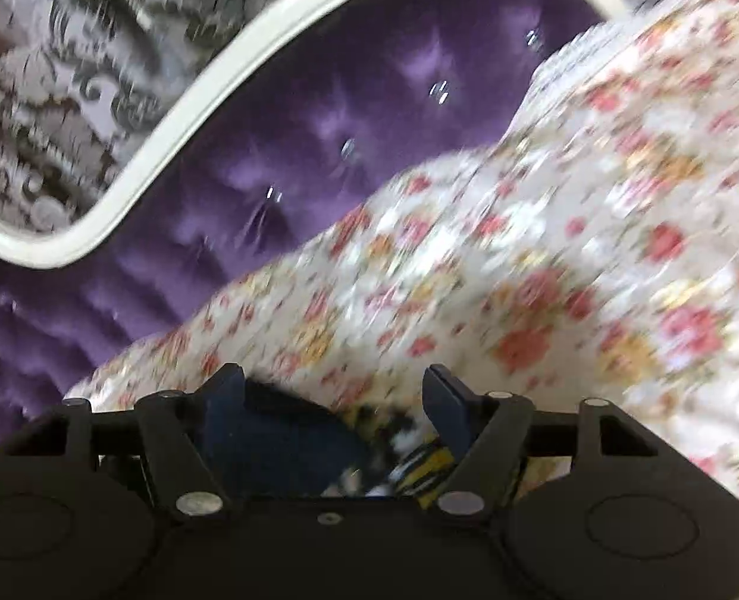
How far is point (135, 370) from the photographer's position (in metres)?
0.419

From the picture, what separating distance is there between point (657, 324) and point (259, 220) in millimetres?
343

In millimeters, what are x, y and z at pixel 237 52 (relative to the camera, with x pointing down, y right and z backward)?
(-224, -116, -344)

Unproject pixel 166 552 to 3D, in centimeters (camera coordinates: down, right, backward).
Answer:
(3.3, -2.5, -4.6)

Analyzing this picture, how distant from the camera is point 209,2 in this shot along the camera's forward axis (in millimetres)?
340

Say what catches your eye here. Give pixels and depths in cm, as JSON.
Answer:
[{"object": "damask-patterned curtain", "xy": [30, 31], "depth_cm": 28.2}]

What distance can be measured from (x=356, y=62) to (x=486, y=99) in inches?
4.39

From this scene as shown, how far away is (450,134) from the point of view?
35.3 centimetres

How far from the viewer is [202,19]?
297 mm

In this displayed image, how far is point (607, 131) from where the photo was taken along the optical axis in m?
0.239

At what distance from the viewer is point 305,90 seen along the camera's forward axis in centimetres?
34.4

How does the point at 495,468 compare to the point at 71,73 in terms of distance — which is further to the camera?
the point at 71,73

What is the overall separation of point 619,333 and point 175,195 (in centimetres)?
40.3

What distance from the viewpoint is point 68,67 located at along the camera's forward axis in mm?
320

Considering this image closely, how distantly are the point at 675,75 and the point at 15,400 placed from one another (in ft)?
2.910

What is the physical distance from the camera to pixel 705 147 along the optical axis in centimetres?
17.9

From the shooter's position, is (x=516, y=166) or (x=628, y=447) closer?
(x=628, y=447)

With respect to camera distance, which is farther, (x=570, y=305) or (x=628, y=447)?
(x=570, y=305)
